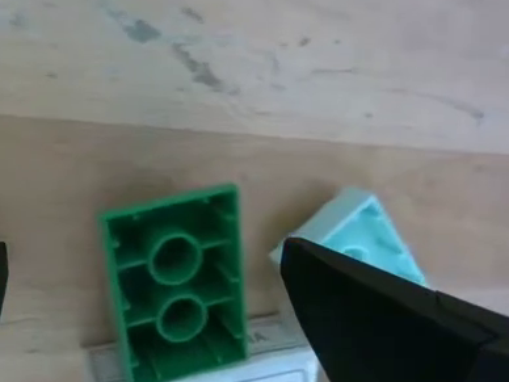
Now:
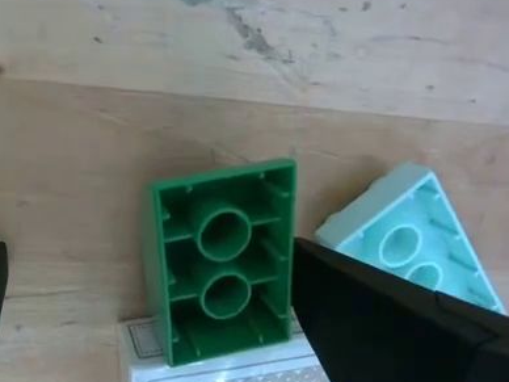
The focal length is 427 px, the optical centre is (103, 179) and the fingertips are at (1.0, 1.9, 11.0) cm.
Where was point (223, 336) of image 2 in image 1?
[182, 359]
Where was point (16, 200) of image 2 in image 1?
out of view
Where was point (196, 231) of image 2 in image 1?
[148, 257]
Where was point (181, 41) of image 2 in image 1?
[132, 75]
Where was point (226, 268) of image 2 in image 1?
[180, 291]
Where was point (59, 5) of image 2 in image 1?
[13, 44]
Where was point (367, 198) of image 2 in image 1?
[317, 221]
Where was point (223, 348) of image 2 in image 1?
[183, 371]
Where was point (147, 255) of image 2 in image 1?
[104, 281]
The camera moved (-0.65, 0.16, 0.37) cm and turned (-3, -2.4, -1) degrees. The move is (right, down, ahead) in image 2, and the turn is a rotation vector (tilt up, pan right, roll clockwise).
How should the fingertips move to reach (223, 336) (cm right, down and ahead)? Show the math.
In image 1: (182, 359)
Lens distortion: small
Corrected for the turn = (182, 359) rotated by (3, 2.4, 1) degrees = (196, 336)
Shift in x = 196 - 223 = -27 px
Pixels from centre = 196 - 103 = 93 px
Depth = (focal length * move right - pixels from centre * move ahead) / shift = (427 * (-0.65) - 93 * 0.37) / (-27) = (-277.55 - 34.41) / (-27) = -311.96 / (-27) = 11.6 cm
Right of the camera = (x - centre x) * depth / focal length = (223 - 103) * 11.6 / 427 = 3.3 cm
Down from the camera = (y - centre y) * depth / focal length = (336 - 179) * 11.6 / 427 = 4.3 cm
From the fingertips = (right, down, depth) - fingertips = (3.3, 4.3, 11.6) - (1.0, 1.9, 11.0) = (2.3, 2.4, 0.6) cm
Is that point where the fingertips would close? no
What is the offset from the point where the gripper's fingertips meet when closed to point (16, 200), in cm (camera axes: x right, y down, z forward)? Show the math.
In image 1: out of view, so can't triangulate
Estimated depth ≈ 10.9 cm
Right of the camera = (x - centre x) * depth / focal length = (16 - 103) * 10.9 / 427 = -2.2 cm
Down from the camera = (y - centre y) * depth / focal length = (200 - 179) * 10.9 / 427 = 0.5 cm
From the fingertips = (right, down, depth) - fingertips = (-2.2, 0.5, 10.9) - (1.0, 1.9, 11.0) = (-3.2, -1.4, -0.1) cm
Is that point where the fingertips would close? maybe
